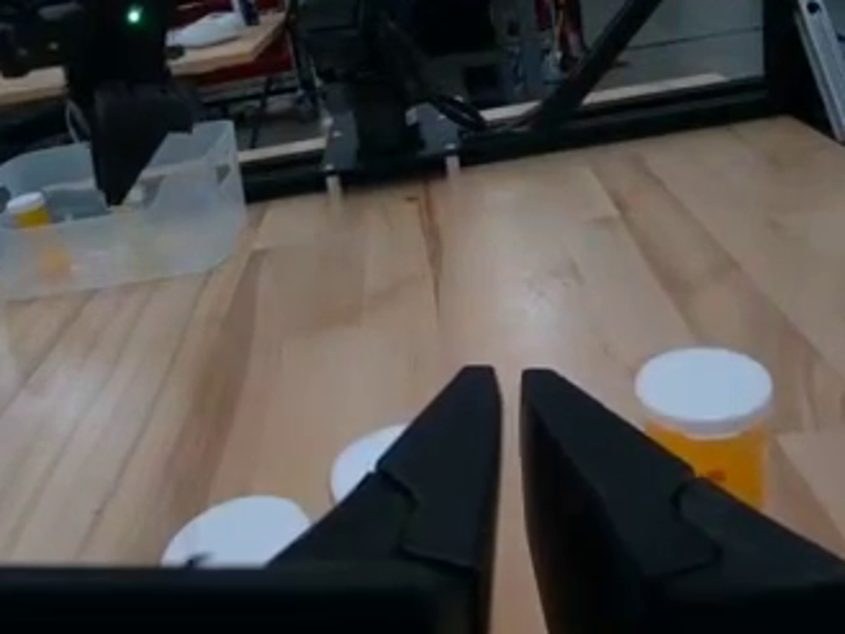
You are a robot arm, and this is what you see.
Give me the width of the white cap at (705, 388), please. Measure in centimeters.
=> Around 4.4 centimeters.
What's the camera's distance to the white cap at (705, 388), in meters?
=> Around 0.287 meters.
